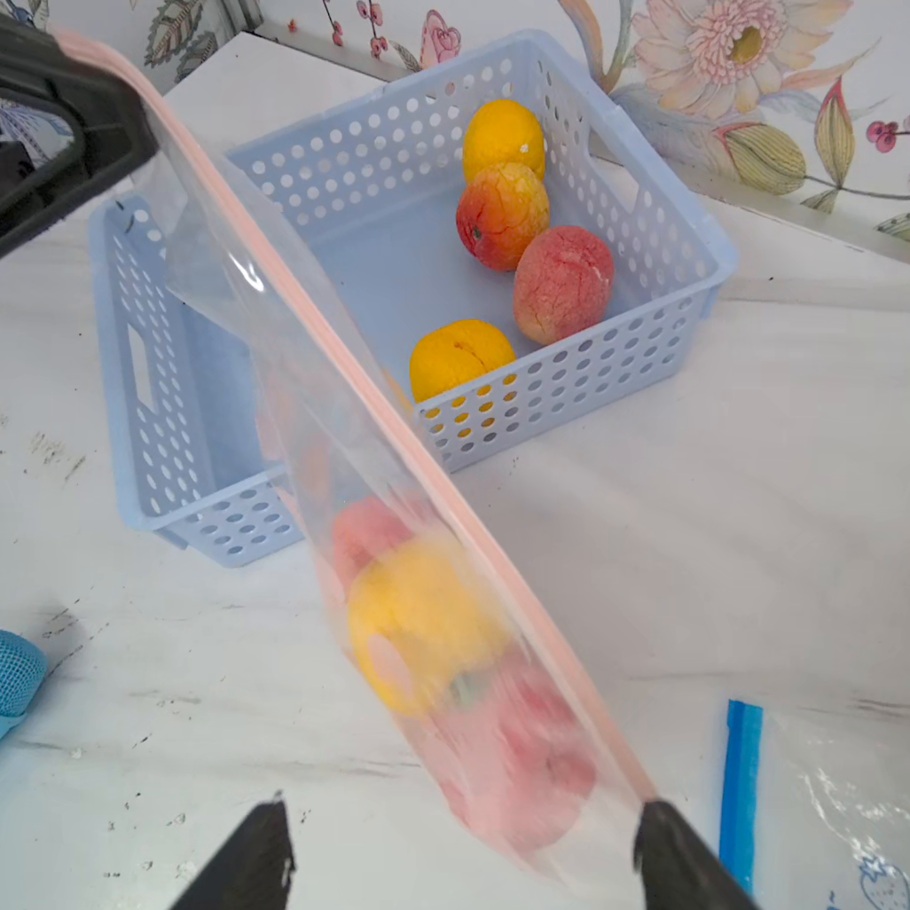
Query: For the peach-coloured fruit at (562, 289) to stay on its side of the gripper but get farther away, must it move right or left in the camera's view?
Result: right
Query: If the image is read out row by row starting from the top, is the yellow fruit at (504, 134) reached after the peach-coloured fruit at (562, 289)?
Result: no
Query: Pushing a blind up over this picture from the bottom, which disappears first: the yellow fruit at (504, 134) or the peach-coloured fruit at (562, 289)?
Result: the peach-coloured fruit
